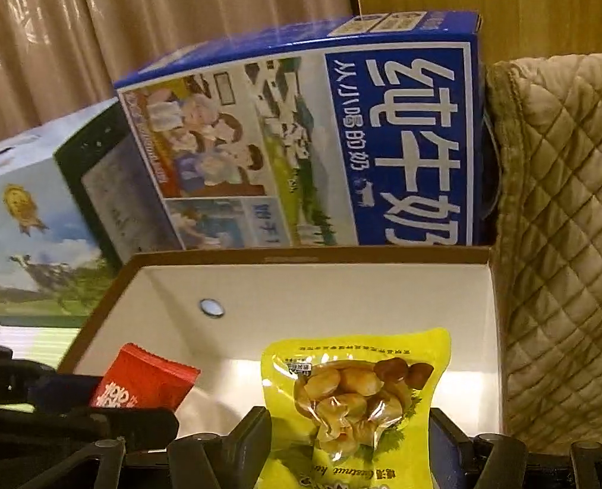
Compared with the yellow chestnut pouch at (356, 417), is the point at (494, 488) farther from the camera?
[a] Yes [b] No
b
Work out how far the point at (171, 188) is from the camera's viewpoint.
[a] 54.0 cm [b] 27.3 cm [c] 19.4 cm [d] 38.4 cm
d
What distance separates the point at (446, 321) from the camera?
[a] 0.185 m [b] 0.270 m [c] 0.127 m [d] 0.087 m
b
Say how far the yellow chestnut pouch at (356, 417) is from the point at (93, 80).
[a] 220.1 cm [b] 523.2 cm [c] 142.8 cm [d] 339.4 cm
c
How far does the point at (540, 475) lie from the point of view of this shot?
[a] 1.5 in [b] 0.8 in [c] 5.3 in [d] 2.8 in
d
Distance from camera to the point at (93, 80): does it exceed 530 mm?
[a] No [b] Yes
b
